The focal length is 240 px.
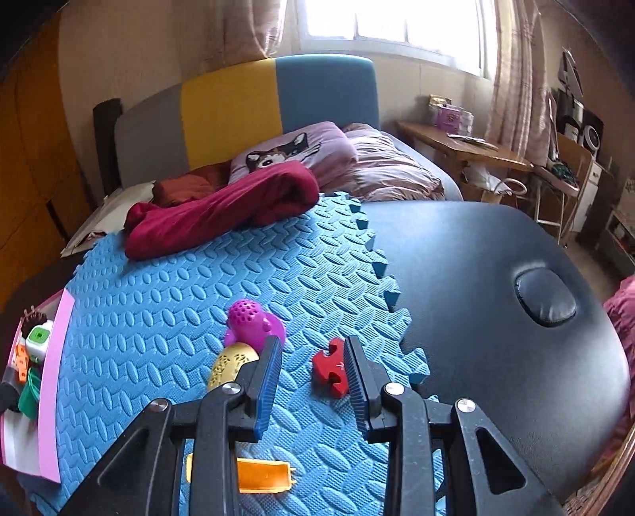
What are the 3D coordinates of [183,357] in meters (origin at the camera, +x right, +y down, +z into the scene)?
(-0.121, 0.076, 0.198)

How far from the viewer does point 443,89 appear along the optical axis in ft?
2.89

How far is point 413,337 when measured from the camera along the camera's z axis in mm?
206

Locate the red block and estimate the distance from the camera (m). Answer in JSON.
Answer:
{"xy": [330, 368], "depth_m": 0.173}

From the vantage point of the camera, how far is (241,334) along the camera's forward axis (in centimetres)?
18.2

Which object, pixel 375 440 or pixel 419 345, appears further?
pixel 419 345

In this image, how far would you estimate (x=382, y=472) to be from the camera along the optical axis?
0.12 metres

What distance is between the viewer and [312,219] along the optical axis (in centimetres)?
34.9

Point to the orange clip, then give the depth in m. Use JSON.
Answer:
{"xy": [264, 474], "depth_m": 0.124}

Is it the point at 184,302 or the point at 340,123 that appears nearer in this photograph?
the point at 184,302

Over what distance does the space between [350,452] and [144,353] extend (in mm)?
215

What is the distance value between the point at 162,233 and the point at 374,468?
14.71 inches

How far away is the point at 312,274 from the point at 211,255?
14.0 centimetres

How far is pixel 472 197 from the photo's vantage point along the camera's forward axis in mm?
788

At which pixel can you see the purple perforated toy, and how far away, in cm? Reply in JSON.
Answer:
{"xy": [250, 320], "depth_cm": 18.1}

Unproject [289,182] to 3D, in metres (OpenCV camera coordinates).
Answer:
(-0.028, -0.119, 0.290)

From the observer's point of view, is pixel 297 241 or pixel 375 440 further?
pixel 297 241

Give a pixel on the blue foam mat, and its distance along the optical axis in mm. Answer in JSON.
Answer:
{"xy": [159, 302], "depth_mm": 249}

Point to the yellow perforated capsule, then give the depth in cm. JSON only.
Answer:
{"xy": [232, 363], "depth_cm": 16.5}

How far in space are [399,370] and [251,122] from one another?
88.6 centimetres

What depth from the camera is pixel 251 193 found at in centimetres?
29.6

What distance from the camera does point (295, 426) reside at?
155mm
